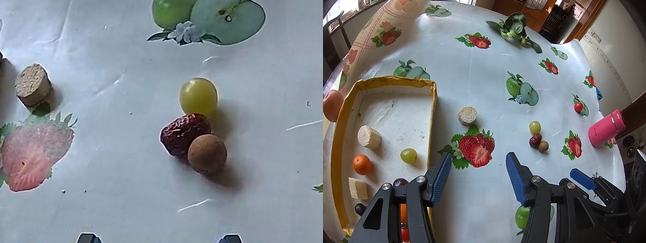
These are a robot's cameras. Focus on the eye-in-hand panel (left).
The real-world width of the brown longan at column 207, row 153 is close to 0.8 in.
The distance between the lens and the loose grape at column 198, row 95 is 8.5 in.
